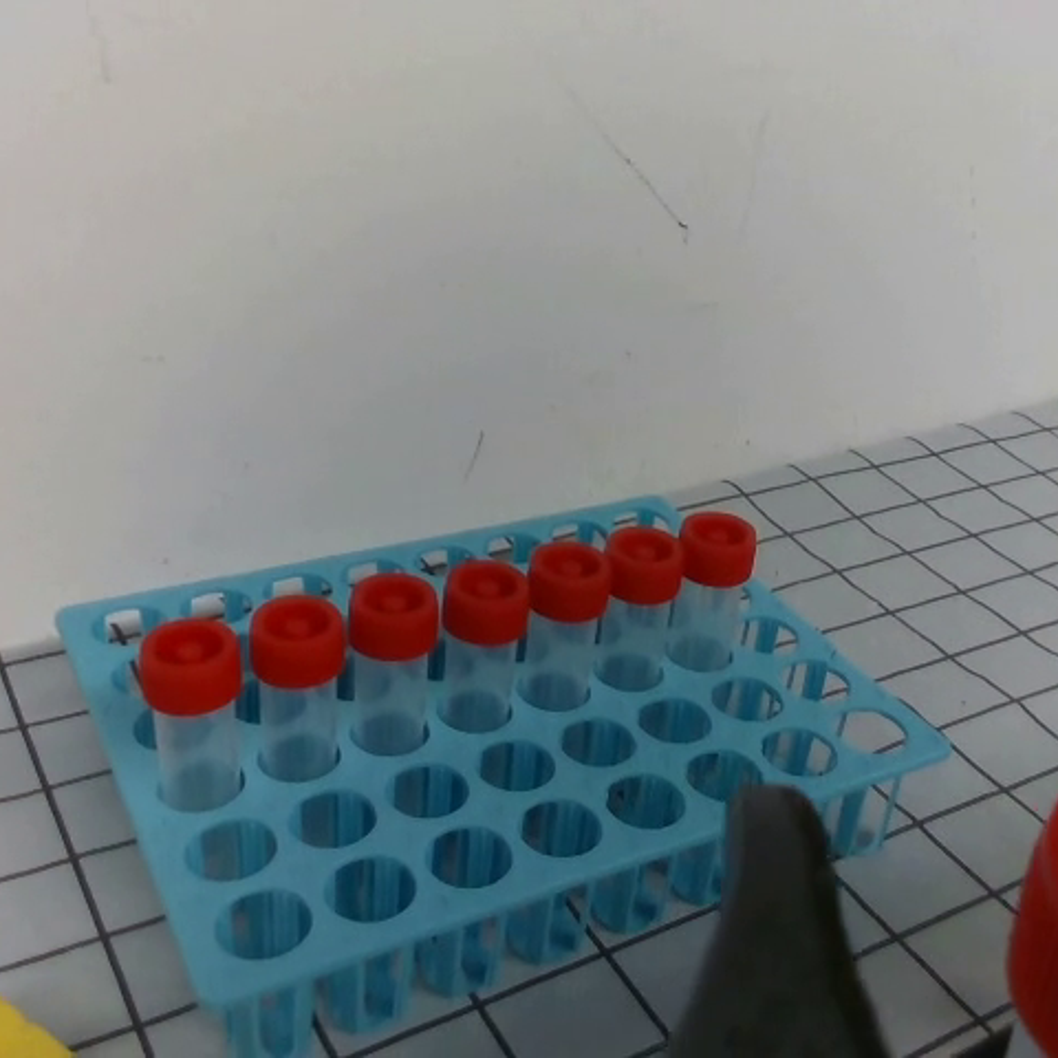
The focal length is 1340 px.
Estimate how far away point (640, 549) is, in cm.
47.3
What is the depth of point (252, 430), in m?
0.584
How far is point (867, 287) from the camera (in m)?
0.747
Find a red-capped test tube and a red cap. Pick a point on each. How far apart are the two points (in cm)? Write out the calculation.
Red-capped test tube: at (488, 596), depth ≈ 44.6 cm
Red cap: at (190, 660), depth ≈ 41.0 cm
Offset in the image plane ≈ 9.0 cm
Depth offset = 44.6 - 41.0 = 3.6 cm
Straight-line distance = sqrt(offset in the image plane^2 + depth offset^2) = sqrt(9.0^2 + 3.6^2) = 9.7 cm
